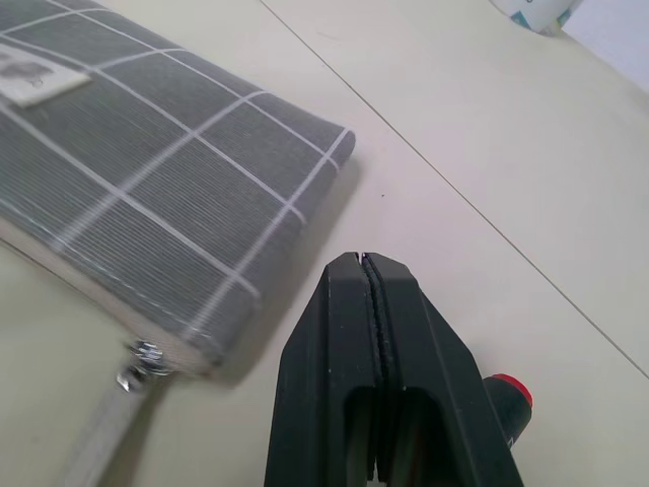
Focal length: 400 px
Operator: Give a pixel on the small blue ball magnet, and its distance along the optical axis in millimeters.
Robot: Not in view.
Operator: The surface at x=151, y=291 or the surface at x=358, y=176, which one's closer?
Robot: surface at x=151, y=291
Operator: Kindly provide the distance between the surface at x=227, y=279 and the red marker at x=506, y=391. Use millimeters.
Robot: 90
